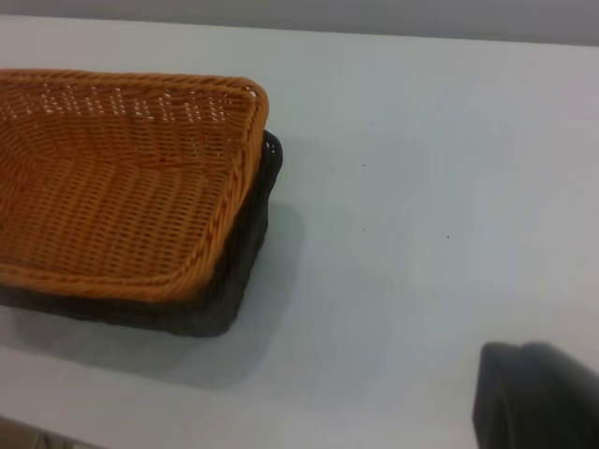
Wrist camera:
Depth estimate for pixel (575, 395), please. Give it in mm. Answer in a sentence.
It's about 102 mm away.
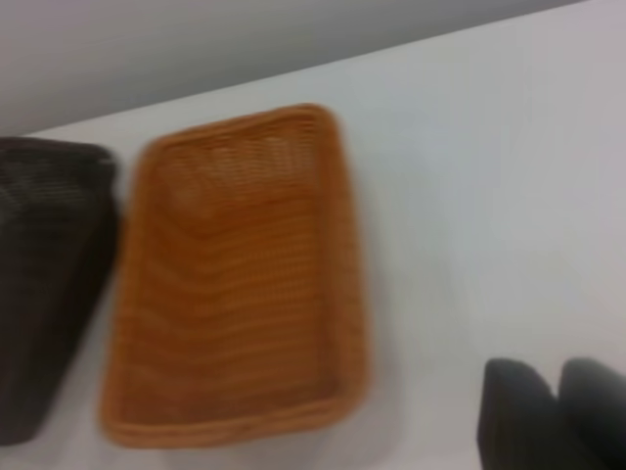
Depth estimate for pixel (591, 381), please. Give it in mm. Answer in a sentence.
It's about 115 mm away.
